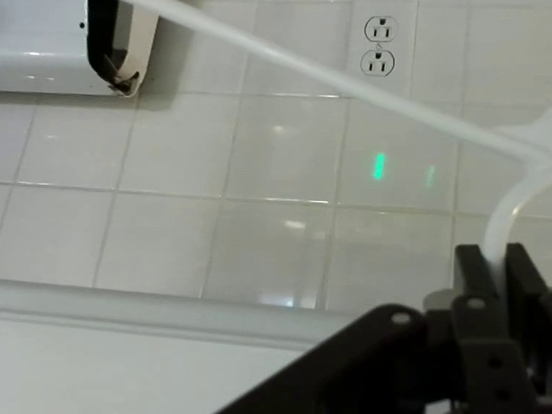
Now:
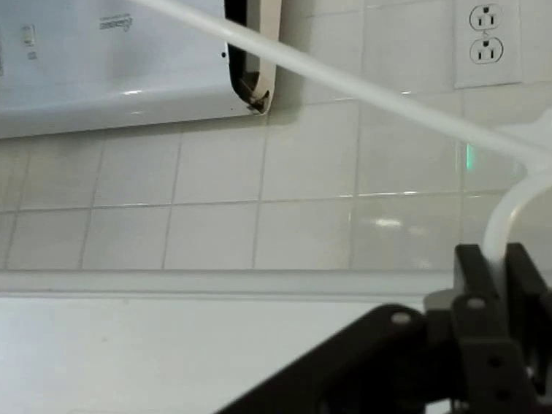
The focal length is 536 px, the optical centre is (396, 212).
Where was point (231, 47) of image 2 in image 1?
[94, 18]
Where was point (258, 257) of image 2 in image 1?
[107, 252]
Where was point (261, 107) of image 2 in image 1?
[126, 89]
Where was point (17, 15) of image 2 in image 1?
out of view
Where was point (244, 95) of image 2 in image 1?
[106, 73]
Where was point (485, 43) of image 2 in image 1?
[378, 55]
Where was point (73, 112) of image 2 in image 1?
out of view
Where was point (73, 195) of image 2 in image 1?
out of view
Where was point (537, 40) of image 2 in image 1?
[429, 60]
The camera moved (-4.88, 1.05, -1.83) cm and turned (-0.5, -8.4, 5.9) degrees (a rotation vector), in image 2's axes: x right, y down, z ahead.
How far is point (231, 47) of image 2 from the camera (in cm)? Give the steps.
In image 1: (94, 18)
Lens distortion: small
With the camera's turn undone = (94, 18) rotated by (0.5, 8.4, -5.9) degrees = (173, 52)
Parallax in x = 173 − 231 = -58 px
Pixels from centre = 173 − 396 = -223 px
Depth = (focal length × move right − pixels from centre × move ahead) ÷ parallax = (536 × (-4.88) − (-223) × (-1.83)) ÷ (-58) = (-2615.68 − 408.09) ÷ (-58) = -3023.77 ÷ (-58) = 52.1 cm
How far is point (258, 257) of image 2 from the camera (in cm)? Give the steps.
In image 1: (107, 252)
Lens distortion: small
With the camera's turn undone = (107, 252) rotated by (0.5, 8.4, -5.9) degrees = (207, 269)
Parallax in x = 207 − 258 = -51 px
Pixels from centre = 207 − 396 = -189 px
Depth = (focal length × move right − pixels from centre × move ahead) ÷ parallax = (536 × (-4.88) − (-189) × (-1.83)) ÷ (-51) = (-2615.68 − 345.87) ÷ (-51) = -2961.55 ÷ (-51) = 58.1 cm
